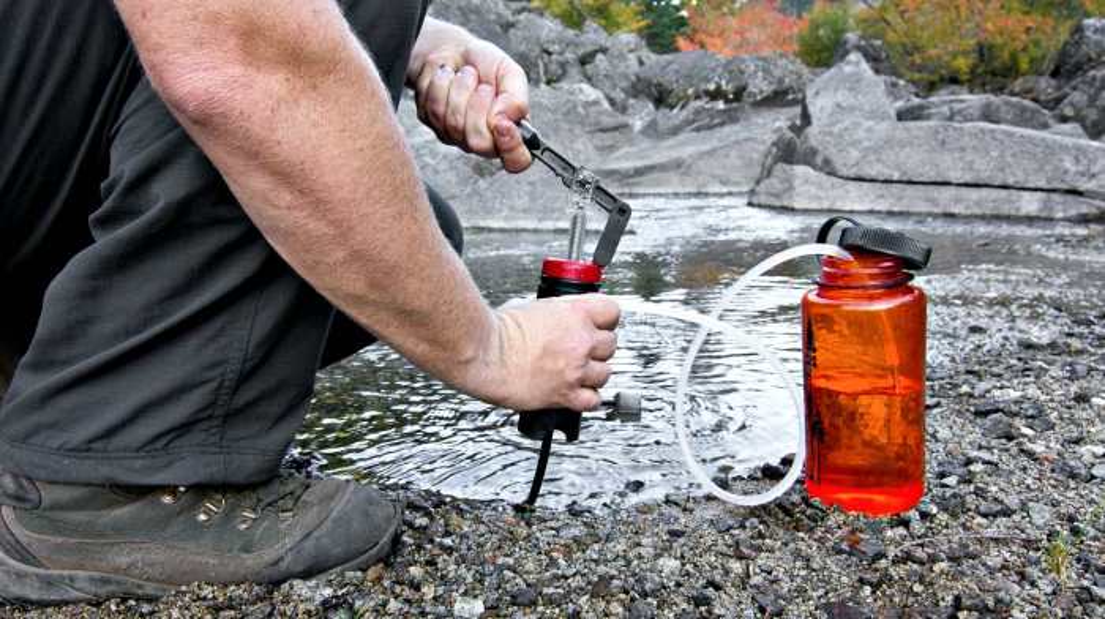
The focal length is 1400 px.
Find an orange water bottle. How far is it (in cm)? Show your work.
Position in the image: (865, 373)
Endpoints: (865, 228), (865, 512)
Span in the image = 512 - 228 = 284 px
Actual span ≈ 21.5 cm
Depth = focal length * actual span / span in the image = 1400 * 21.5 / 284 = 106.0 cm
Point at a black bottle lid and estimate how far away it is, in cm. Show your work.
Position in the image: (878, 242)
Endpoints: (821, 226), (930, 256)
Span in the image = sqrt((930 - 821)^2 + (256 - 226)^2) = 113 px
Actual span ≈ 8.0 cm
Depth = focal length * actual span / span in the image = 1400 * 8.0 / 113 = 99.1 cm
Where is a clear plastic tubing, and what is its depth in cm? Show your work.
Position in the image: (760, 351)
Endpoints: (731, 502), (750, 269)
Span in the image = sqrt((750 - 731)^2 + (502 - 269)^2) = 234 px
Actual span ≈ 18.1 cm
Depth = focal length * actual span / span in the image = 1400 * 18.1 / 234 = 108.3 cm
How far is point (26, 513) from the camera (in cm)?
95.2
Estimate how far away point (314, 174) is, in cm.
84.8
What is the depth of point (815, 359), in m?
1.061
